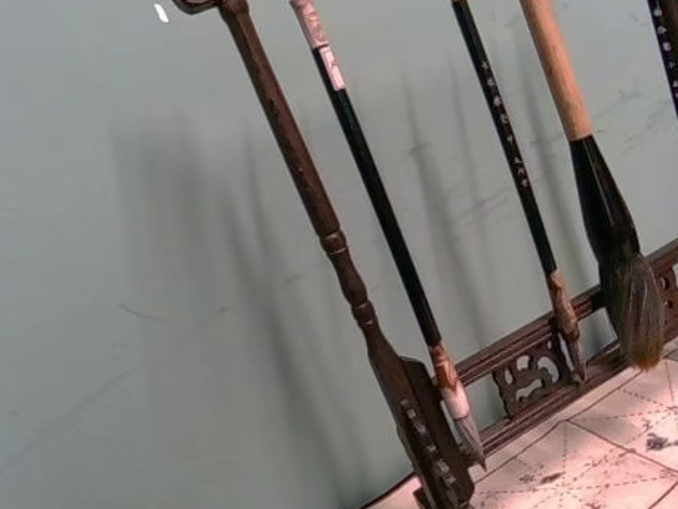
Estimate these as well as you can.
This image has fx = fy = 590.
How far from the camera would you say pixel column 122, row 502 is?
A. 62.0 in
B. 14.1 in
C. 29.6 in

B

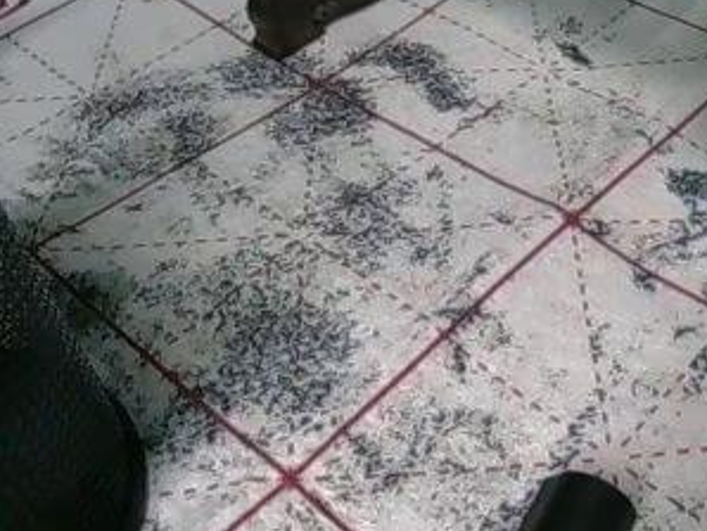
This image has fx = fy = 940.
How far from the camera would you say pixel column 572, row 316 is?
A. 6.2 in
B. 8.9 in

B

